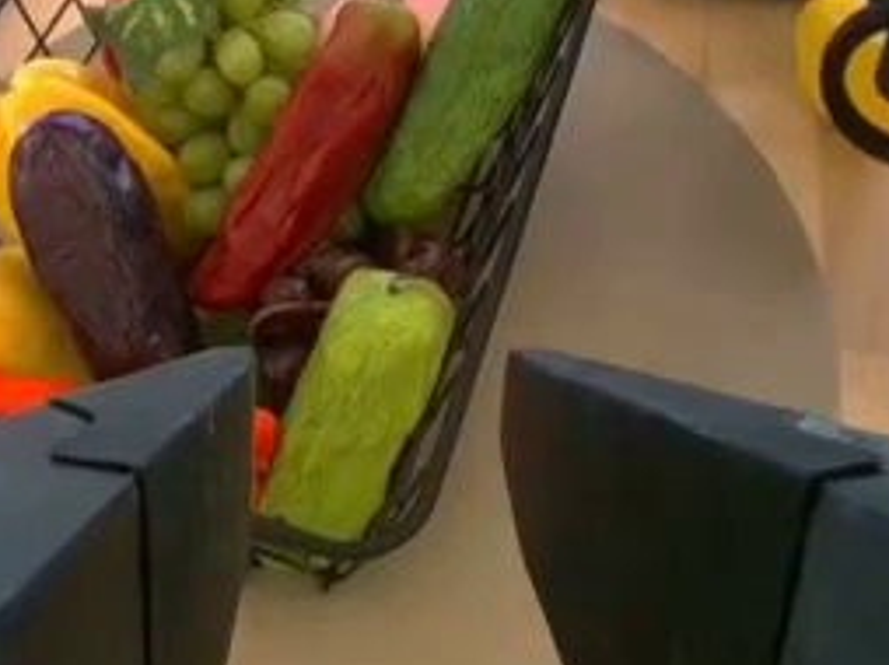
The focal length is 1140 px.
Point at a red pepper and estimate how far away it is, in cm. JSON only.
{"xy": [299, 190], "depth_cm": 37.8}
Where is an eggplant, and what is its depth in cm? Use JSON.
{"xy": [82, 197], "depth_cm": 35.2}
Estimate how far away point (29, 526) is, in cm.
5.5
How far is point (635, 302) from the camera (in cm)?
44.9
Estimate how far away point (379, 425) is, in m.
0.330
